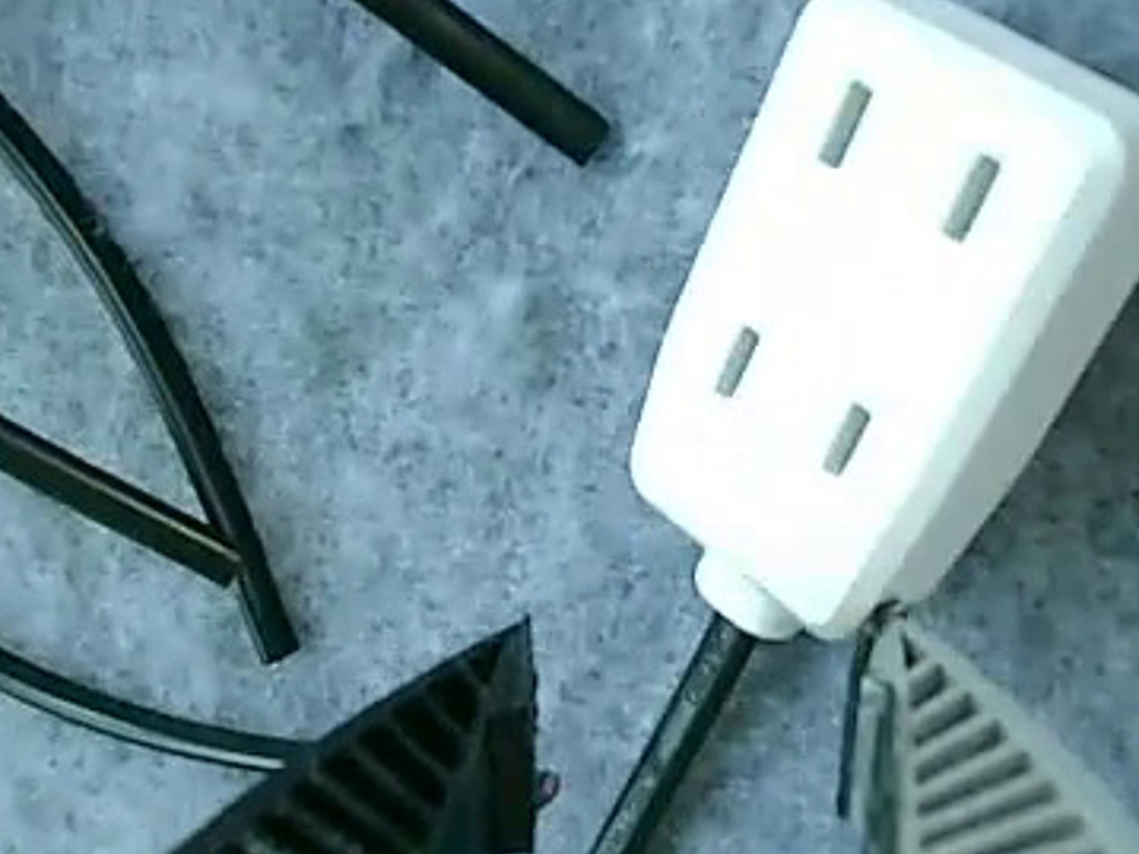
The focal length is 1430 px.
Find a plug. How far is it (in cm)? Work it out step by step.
Location: (943, 211)
Endpoints: (705, 244), (1051, 417)
Size in the image = sqrt((1051 - 705)^2 + (417 - 244)^2) = 387 px
True size: about 3.1 cm
Depth = focal length * true size / size in the image = 1430 * 3.1 / 387 = 11.5 cm
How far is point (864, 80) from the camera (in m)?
0.109
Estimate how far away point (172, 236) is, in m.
0.159
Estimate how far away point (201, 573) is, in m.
0.160
